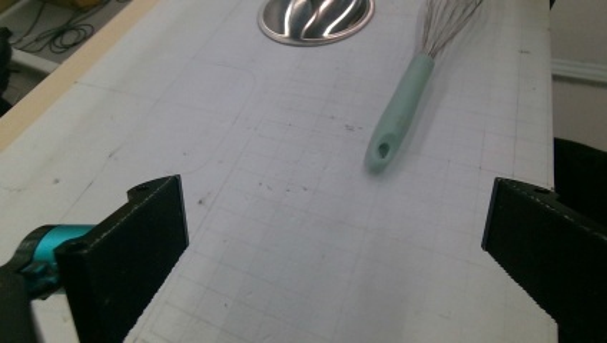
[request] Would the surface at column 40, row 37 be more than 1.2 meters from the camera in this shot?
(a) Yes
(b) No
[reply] a
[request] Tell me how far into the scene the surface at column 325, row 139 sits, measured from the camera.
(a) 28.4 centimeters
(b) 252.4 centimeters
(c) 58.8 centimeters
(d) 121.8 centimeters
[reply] a
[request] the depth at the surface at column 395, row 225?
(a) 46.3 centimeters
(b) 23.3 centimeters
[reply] b
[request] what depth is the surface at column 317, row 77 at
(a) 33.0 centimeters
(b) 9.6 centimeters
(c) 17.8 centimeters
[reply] a
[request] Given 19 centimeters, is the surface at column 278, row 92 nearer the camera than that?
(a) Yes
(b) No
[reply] b
